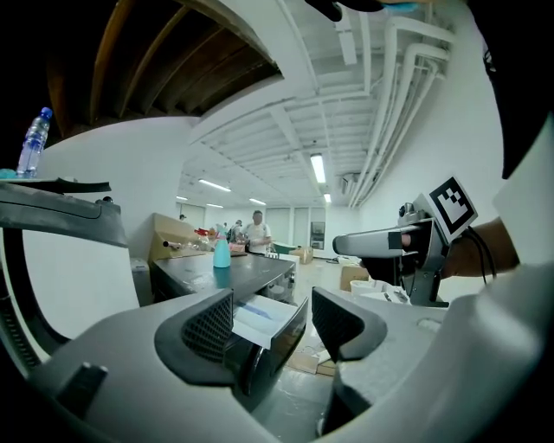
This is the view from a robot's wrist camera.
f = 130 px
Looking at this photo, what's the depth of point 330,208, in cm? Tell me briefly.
The camera sees point 330,208 at a depth of 529.1 centimetres.
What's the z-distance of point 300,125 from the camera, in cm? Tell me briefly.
Point 300,125 has a depth from the camera of 175.0 centimetres.
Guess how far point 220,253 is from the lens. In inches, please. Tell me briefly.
Point 220,253 is at a depth of 22.1 inches.
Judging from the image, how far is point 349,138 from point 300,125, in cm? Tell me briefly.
The segment joining point 349,138 and point 300,125 has a length of 85.9 centimetres.
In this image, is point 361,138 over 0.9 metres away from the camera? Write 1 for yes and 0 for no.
1
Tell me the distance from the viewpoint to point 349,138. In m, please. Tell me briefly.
Point 349,138 sits 1.819 metres from the camera.
